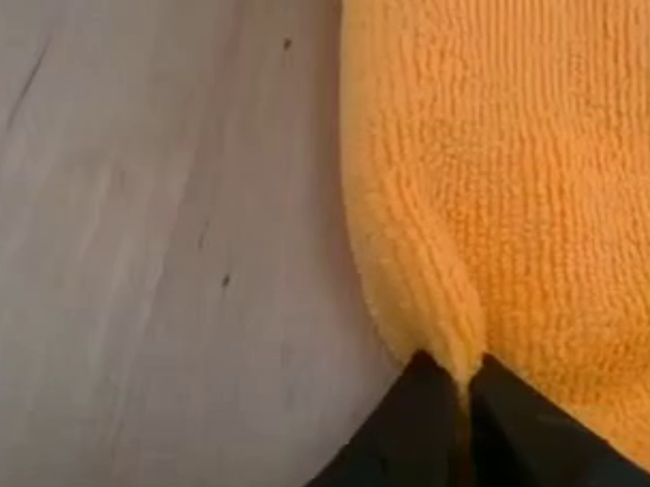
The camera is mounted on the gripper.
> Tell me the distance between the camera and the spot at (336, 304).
10.5 cm
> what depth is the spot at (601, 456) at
6.9 cm
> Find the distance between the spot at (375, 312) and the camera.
10.4 cm
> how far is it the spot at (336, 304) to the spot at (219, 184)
2.6 cm
